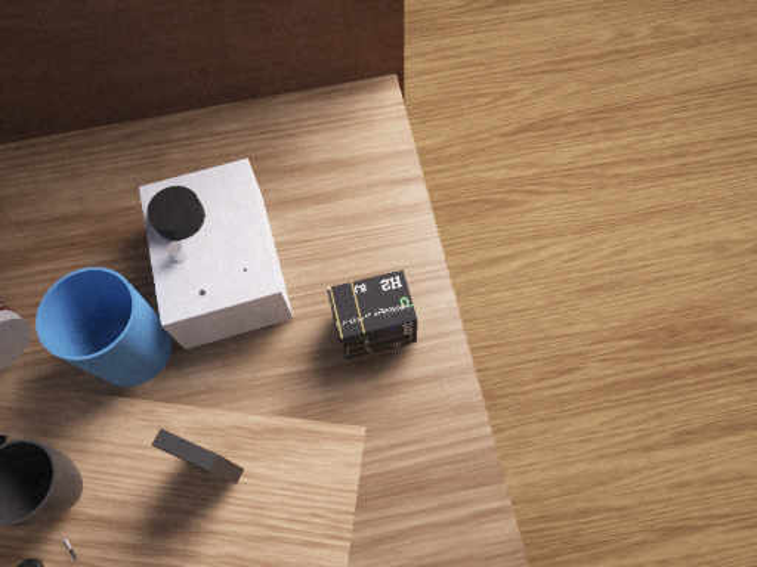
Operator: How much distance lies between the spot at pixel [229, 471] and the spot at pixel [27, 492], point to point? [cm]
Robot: 18.9
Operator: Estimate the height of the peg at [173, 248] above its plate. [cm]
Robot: 1.7
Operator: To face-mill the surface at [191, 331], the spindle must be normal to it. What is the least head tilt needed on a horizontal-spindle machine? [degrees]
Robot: 0
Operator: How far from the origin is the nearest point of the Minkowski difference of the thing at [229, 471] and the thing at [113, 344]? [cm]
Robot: 7.9
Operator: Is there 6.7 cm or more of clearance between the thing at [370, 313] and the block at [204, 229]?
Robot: no
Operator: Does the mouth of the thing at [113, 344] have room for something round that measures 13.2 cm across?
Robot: no
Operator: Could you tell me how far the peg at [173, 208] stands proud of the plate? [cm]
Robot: 1.9
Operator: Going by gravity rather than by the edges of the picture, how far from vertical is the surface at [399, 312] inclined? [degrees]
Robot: 90
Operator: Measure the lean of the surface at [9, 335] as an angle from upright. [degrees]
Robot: 0
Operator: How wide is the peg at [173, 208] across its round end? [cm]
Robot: 4.9
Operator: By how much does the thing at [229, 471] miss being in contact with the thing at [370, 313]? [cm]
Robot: 13.5
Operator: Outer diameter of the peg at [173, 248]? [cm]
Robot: 1.4
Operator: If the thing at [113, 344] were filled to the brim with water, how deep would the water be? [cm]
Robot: 9.8
